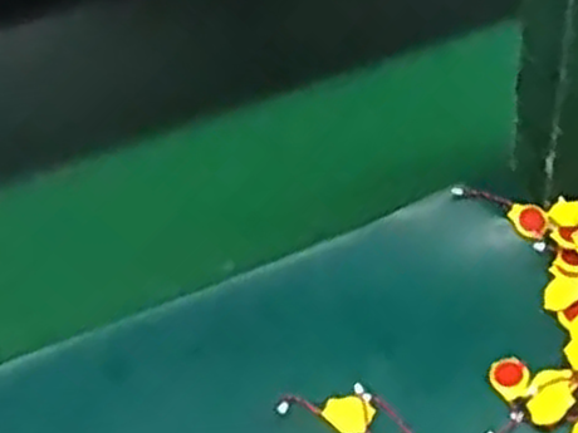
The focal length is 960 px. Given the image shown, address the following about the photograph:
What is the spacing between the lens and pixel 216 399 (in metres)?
0.51

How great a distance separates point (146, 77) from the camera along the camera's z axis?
726 mm

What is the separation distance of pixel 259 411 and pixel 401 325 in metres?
0.09

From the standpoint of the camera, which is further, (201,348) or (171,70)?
(171,70)

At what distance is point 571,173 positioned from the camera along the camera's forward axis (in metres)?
0.53

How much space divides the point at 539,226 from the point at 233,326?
0.18 metres

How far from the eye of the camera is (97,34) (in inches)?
28.28

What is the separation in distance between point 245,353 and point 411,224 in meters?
0.12

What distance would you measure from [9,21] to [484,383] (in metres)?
0.43

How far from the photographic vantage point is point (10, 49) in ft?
2.32

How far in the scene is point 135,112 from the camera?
0.72m

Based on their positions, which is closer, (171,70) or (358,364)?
(358,364)

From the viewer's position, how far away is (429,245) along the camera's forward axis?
1.773 feet

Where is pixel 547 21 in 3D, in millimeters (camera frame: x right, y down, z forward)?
(126, -96, 458)

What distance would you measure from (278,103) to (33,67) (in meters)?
0.17

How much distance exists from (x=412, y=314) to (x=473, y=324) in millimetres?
33

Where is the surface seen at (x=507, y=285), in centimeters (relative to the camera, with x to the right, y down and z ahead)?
(12.0, 3.9, 52.3)

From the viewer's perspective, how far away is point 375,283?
1.740ft

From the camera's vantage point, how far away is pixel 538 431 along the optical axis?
0.47 metres

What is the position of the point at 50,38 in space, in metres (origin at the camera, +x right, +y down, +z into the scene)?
(-0.157, -0.122, 0.711)
